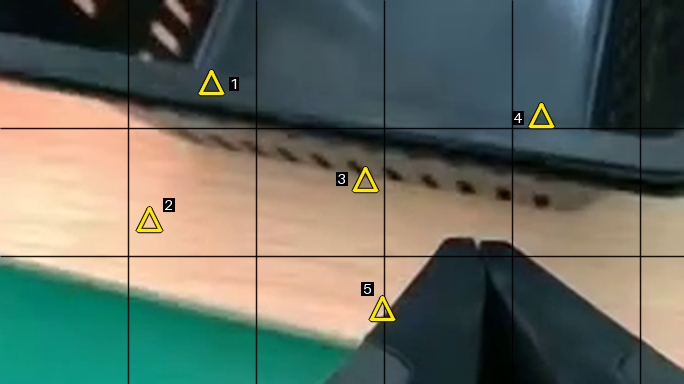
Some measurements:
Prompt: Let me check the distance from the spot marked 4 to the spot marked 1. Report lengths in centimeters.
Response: 7.4

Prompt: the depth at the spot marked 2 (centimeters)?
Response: 17.5

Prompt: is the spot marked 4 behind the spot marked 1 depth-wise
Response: yep

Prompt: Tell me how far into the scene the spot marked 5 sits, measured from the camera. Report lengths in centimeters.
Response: 15.8

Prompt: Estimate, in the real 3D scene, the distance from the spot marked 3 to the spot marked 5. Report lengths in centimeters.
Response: 2.7

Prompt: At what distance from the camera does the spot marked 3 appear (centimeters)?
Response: 16.8

